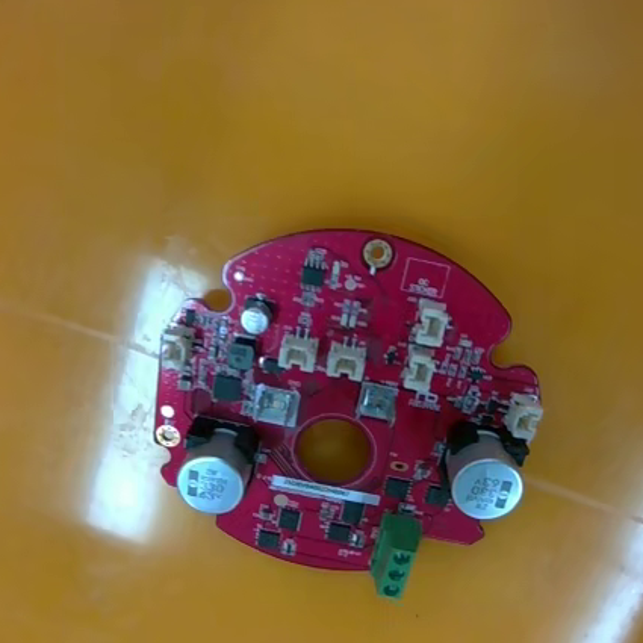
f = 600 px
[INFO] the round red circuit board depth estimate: 144 mm
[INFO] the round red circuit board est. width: 88 mm
